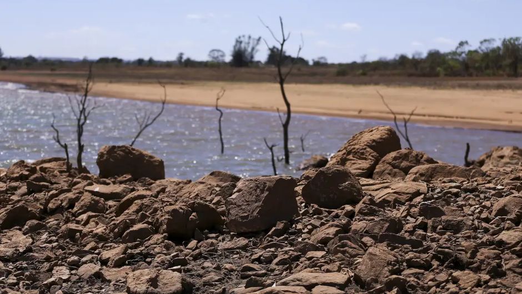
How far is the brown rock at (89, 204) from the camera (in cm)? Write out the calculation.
Opposite edges: (72, 210), (106, 206)
Real size ≈ 35.0 cm
Apparent size = √((106 - 72)² + (210 - 206)²) = 34 px
Focal length ≈ 670 px
Depth = focal length · real size / apparent size = 670 · 35.0 / 34 = 689.7 cm
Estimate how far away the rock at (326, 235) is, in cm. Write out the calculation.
Opposite edges: (312, 242), (339, 224)
Real size ≈ 25.4 cm
Apparent size = √((339 - 312)² + (242 - 224)²) = 32 px
Depth = focal length · real size / apparent size = 670 · 25.4 / 32 = 531.8 cm
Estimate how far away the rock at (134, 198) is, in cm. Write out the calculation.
Opposite edges: (113, 212), (150, 191)
Real size ≈ 41.7 cm
Apparent size = √((150 - 113)² + (212 - 191)²) = 43 px
Depth = focal length · real size / apparent size = 670 · 41.7 / 43 = 649.7 cm
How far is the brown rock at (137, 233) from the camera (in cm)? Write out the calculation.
Opposite edges: (121, 237), (153, 228)
Real size ≈ 28.4 cm
Apparent size = √((153 - 121)² + (237 - 228)²) = 33 px
Depth = focal length · real size / apparent size = 670 · 28.4 / 33 = 576.6 cm
